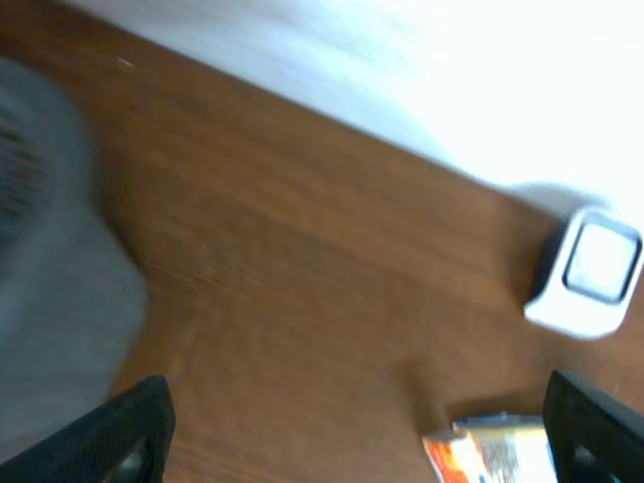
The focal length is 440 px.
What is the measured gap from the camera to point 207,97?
0.551 meters

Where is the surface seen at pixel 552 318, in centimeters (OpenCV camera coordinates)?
(26.1, 8.8, 47.1)

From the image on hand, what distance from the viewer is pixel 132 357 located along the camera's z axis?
454 millimetres

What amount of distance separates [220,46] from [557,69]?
373 millimetres

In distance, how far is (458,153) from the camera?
514 millimetres

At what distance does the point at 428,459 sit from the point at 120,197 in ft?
1.428

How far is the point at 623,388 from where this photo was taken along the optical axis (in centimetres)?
47.1

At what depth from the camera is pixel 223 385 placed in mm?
451

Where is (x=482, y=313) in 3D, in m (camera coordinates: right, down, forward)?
(0.186, 0.083, 0.489)

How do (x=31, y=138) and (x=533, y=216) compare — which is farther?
(x=533, y=216)

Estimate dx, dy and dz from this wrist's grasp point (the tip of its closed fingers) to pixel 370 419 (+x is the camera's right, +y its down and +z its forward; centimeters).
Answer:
(4.4, 15.1, 35.3)

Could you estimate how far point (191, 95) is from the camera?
55.0 centimetres

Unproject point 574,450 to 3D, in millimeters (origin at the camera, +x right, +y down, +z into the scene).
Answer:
(49, 40, 79)

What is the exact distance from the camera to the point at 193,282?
0.480m

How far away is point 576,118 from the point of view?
0.387m

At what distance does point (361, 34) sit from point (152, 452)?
410 mm

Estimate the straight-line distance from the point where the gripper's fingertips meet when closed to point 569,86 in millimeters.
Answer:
378

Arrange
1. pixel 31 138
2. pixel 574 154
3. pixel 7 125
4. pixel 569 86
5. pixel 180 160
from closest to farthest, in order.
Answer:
pixel 31 138, pixel 7 125, pixel 569 86, pixel 574 154, pixel 180 160

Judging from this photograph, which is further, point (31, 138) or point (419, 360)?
point (419, 360)

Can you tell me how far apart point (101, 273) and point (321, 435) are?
10.12 inches

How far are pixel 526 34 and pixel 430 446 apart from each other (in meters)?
0.381

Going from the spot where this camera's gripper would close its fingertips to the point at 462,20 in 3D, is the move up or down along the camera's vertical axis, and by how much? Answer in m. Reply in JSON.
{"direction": "up", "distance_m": 0.217}

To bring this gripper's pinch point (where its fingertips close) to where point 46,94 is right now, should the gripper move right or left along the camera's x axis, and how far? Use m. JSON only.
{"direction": "left", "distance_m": 0.136}

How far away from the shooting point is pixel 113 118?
533 millimetres

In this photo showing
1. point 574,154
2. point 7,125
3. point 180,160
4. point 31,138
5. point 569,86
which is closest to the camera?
point 31,138

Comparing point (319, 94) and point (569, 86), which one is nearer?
point (569, 86)

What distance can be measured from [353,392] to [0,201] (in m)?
0.367
